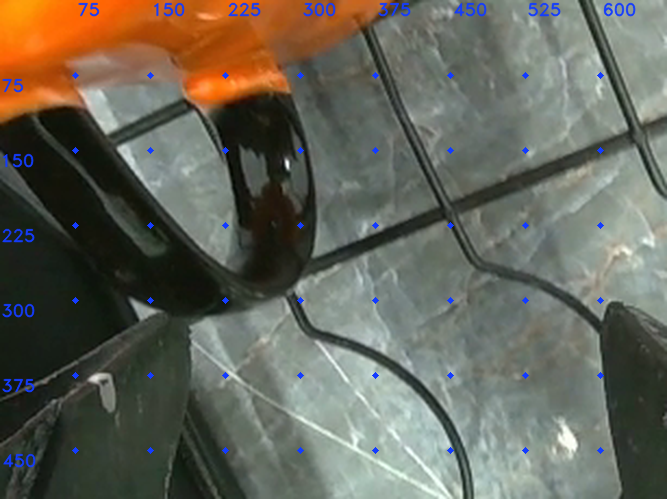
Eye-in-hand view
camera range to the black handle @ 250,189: 130 millimeters
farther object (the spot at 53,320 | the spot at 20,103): the spot at 53,320
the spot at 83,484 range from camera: 106 millimeters
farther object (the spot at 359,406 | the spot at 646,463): the spot at 359,406
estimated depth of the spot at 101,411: 111 millimeters
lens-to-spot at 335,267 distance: 186 millimeters
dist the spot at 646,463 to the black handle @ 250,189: 70 millimeters
